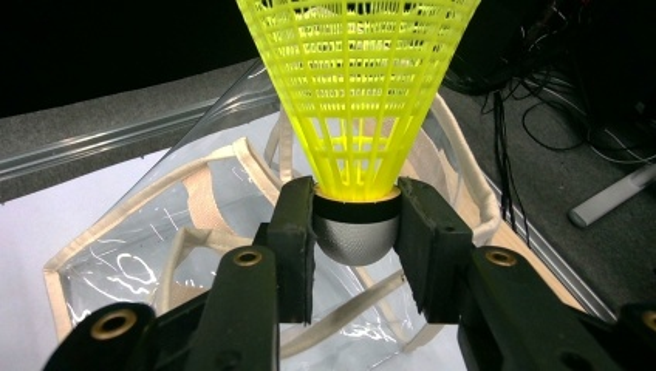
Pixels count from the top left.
Pixel (628, 194) is at a depth of 123 cm.
The z-distance from the camera to pixel (526, 27) is 137 cm.
The distance from the camera to pixel (214, 317) is 5 cm.
Of pixel (143, 254) and pixel (492, 130), the one in front from the camera's view is pixel (143, 254).
The depth gap between pixel (30, 334) and the farther pixel (113, 37) is 68 cm.
Going straight from pixel (113, 37) to pixel (526, 27) covers 151 cm.
